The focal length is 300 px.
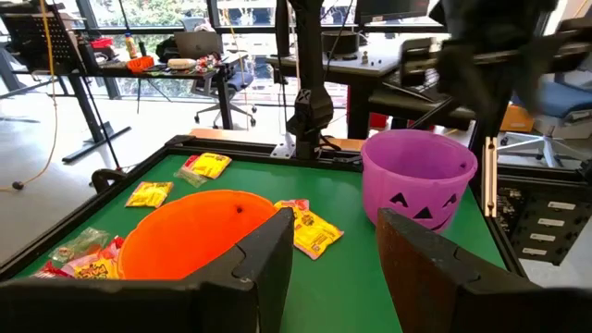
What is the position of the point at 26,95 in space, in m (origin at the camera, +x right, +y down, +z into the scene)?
(-3.412, -0.920, 3.712)

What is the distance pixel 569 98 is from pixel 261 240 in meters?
2.763

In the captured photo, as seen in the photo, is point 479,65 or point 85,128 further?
point 85,128

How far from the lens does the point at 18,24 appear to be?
1.874m

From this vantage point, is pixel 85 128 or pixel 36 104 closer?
pixel 85 128

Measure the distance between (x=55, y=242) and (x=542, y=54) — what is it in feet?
2.364

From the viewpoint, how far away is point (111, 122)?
320.8cm

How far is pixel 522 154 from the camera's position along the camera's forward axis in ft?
7.623

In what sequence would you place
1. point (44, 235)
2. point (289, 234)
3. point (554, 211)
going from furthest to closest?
point (554, 211) → point (44, 235) → point (289, 234)

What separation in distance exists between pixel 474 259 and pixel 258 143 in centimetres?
73.5

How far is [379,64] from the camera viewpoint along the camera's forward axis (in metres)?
0.975

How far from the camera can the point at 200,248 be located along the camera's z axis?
0.401m

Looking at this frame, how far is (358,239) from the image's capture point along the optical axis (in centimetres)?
49.6

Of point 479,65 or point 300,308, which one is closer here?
point 479,65

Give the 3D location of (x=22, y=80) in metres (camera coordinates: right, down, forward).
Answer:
(-3.308, -1.069, 3.553)

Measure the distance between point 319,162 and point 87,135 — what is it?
310.7 cm

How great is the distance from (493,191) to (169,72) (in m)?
1.950

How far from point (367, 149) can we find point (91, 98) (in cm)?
289.4

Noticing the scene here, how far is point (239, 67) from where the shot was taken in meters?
2.544

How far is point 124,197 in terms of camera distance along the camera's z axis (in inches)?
24.15

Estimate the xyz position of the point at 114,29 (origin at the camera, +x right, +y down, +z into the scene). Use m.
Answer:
(-2.015, -1.531, 3.238)

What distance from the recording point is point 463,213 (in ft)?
1.803

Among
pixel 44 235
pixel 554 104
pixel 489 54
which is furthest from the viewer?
pixel 554 104
